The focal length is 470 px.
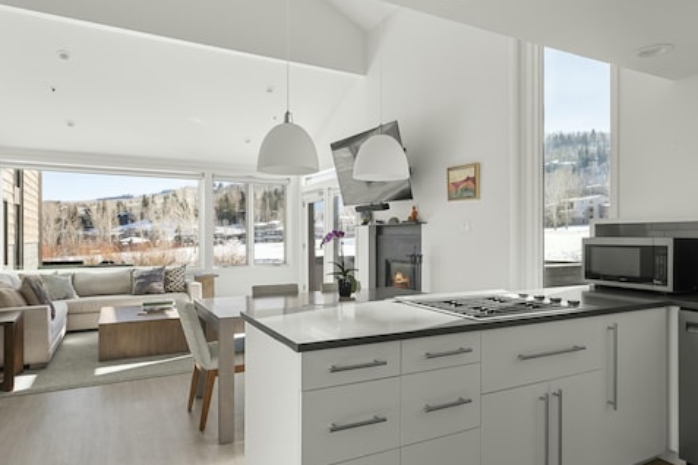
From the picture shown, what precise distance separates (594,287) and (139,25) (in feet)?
15.1

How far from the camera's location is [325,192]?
7.22m

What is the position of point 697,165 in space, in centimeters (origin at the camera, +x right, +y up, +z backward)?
(201, 39, -278)

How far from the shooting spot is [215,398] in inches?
133

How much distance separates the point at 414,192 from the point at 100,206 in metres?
5.06

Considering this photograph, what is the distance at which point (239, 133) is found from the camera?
22.4 ft

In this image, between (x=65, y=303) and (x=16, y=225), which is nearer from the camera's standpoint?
(x=65, y=303)

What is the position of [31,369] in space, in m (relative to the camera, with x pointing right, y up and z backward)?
(-2.75, -1.18, -4.03)

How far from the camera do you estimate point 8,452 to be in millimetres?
2521

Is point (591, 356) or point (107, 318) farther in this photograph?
point (107, 318)

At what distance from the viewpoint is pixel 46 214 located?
7.02 metres

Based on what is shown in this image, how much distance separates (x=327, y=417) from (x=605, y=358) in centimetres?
142

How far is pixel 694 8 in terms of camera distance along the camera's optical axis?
1.95m

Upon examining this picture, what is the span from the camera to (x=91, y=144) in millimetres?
6519

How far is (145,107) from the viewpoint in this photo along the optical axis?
5.88 metres

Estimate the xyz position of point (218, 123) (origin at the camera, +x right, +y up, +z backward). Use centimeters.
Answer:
(-182, 152, -652)

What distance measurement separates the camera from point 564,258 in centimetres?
373

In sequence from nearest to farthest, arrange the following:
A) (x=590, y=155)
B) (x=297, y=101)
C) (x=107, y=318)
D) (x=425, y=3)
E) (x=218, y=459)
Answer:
1. (x=425, y=3)
2. (x=218, y=459)
3. (x=590, y=155)
4. (x=107, y=318)
5. (x=297, y=101)

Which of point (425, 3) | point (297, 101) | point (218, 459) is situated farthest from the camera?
point (297, 101)

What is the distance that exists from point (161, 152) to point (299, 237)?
102 inches

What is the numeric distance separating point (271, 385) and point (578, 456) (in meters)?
1.39

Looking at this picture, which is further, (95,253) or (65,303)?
(95,253)

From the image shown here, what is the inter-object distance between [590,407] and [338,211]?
5.15 metres
